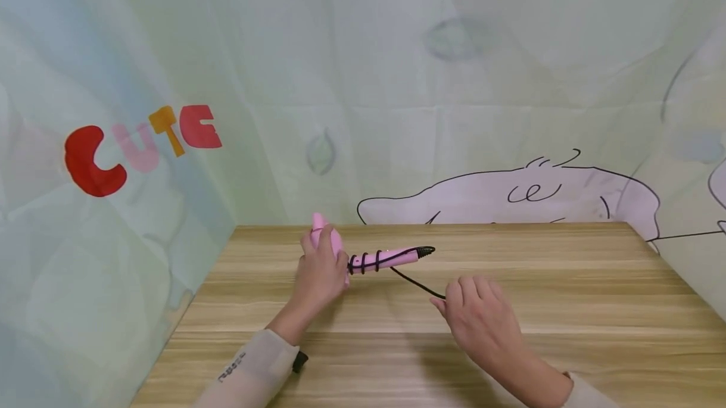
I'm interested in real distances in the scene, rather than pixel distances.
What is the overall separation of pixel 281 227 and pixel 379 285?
31.5 centimetres

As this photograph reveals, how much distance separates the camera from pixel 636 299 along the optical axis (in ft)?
1.747

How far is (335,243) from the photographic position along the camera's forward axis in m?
0.536

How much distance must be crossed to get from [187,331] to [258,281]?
149 millimetres

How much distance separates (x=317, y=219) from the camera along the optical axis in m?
0.564

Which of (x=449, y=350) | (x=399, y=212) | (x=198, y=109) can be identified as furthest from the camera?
(x=399, y=212)

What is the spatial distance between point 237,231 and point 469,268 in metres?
0.564

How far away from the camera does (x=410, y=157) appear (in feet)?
1.994

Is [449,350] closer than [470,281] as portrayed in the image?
No

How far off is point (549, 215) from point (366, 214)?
45.4 cm

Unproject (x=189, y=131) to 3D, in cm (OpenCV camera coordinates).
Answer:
(-33.7, -15.8, 57.8)

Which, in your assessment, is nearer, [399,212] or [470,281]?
[470,281]

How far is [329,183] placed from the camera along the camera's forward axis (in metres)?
0.664

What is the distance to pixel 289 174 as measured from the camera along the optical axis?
0.653 m

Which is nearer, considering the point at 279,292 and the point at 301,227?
the point at 279,292

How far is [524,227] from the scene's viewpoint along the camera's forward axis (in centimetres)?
71.4

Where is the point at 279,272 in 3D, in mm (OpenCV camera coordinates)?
(-184, 168, 647)

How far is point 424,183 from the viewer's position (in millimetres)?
655

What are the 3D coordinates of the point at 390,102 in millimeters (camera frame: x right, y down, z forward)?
(51, -206, 532)

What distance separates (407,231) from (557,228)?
368mm

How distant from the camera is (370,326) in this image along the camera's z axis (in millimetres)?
535

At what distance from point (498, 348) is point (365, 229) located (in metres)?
0.434

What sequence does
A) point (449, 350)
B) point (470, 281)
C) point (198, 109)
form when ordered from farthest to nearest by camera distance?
point (198, 109)
point (449, 350)
point (470, 281)
